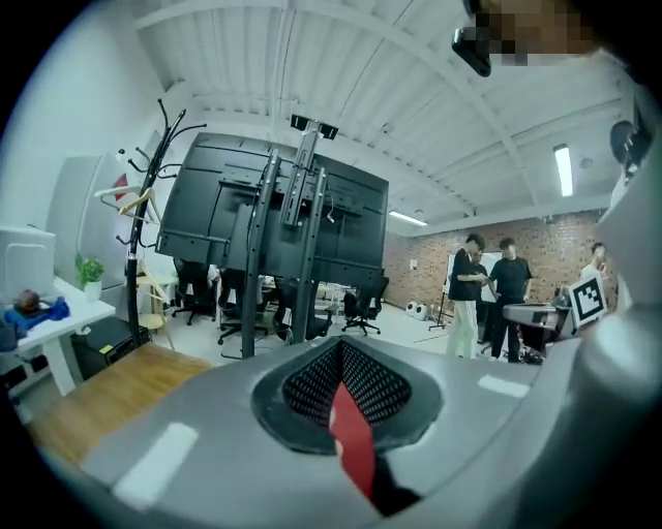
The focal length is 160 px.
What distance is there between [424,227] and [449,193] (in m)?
1.651

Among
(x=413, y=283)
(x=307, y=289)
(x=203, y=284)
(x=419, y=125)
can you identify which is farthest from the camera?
(x=413, y=283)

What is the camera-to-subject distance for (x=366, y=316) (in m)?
2.337

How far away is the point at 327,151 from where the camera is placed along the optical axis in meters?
2.179

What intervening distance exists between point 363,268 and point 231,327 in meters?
2.007

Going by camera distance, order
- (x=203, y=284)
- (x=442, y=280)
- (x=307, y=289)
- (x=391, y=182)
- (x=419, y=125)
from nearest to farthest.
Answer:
(x=307, y=289), (x=419, y=125), (x=203, y=284), (x=391, y=182), (x=442, y=280)

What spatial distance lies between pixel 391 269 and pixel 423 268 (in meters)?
1.290

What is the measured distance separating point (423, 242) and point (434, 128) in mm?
3219

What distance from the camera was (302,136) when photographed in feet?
2.047

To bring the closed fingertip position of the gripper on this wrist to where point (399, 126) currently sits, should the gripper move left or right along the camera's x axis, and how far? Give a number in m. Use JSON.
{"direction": "right", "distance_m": 0.779}

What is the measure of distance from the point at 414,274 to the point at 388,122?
3.794 metres

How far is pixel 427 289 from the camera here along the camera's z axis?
12.015 feet

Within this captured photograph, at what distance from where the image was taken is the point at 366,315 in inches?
91.36

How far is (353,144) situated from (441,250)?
3236 millimetres

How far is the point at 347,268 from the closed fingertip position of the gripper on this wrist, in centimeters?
65.0

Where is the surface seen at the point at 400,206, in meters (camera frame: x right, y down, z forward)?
(1.656, -1.387, 3.665)

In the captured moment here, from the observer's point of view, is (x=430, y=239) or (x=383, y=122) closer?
(x=383, y=122)

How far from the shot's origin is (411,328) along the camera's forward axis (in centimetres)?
282.7

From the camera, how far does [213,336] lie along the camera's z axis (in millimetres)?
1558

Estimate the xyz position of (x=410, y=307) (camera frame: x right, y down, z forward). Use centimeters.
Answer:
(197.5, 124.1, 380.4)

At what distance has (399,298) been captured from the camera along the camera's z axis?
4.505 metres

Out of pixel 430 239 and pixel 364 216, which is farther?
pixel 430 239

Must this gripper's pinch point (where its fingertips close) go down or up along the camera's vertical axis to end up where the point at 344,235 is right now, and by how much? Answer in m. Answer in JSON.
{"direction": "up", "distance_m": 0.184}

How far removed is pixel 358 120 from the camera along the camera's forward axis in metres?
1.515

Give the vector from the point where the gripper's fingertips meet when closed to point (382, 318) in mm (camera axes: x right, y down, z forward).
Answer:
(1044, 1259, 3198)

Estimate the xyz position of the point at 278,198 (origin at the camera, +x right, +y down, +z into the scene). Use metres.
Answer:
(-0.245, -0.268, 0.627)

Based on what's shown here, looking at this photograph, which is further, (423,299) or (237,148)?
(423,299)
